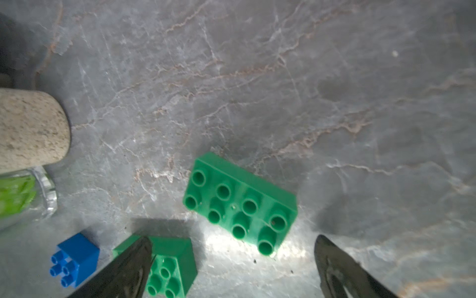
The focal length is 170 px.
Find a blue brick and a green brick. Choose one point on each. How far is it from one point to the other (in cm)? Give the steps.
Blue brick: pixel (75, 258), depth ≈ 15.8 cm
Green brick: pixel (240, 202), depth ≈ 9.5 cm
Offset across the image ≈ 16.9 cm
Depth offset = 15.8 - 9.5 = 6.3 cm
Straight-line distance = sqrt(offset across the image^2 + depth offset^2) = sqrt(16.9^2 + 6.3^2) = 18.0 cm
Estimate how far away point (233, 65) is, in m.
0.103
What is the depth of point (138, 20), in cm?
11.7
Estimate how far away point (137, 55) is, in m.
0.122
